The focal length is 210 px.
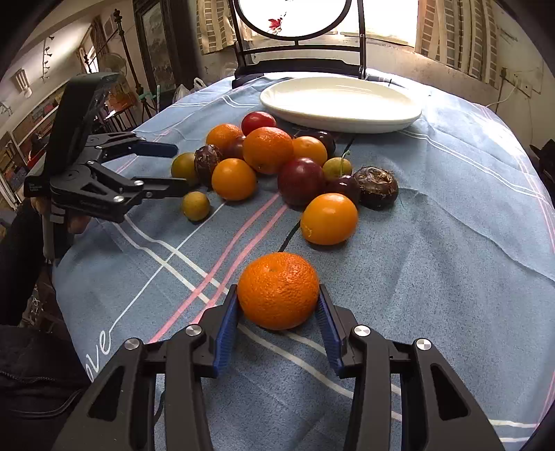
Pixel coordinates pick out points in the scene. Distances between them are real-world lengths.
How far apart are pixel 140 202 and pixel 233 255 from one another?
0.294 feet

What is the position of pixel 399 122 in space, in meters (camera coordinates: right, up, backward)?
(0.140, 0.133, -0.194)

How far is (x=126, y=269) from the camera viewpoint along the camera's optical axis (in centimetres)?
14.6

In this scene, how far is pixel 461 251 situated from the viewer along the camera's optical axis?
0.395 ft

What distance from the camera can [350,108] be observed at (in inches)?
11.21

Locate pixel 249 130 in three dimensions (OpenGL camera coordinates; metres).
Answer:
(-0.026, 0.095, -0.175)

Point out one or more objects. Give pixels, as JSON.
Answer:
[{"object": "standing fan", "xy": [113, 64]}, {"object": "window", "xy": [388, 17]}]

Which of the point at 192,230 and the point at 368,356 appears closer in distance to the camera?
the point at 368,356

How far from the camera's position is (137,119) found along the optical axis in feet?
6.506

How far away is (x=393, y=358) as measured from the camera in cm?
6.3

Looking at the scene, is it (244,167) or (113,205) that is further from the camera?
(244,167)

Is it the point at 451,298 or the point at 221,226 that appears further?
the point at 221,226

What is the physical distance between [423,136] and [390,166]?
13.0 centimetres

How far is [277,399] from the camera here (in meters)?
0.086

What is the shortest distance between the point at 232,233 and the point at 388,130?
21.4cm

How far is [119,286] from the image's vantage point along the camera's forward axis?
13.5cm

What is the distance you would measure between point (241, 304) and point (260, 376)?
0.136 ft

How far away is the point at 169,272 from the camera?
14.3 cm
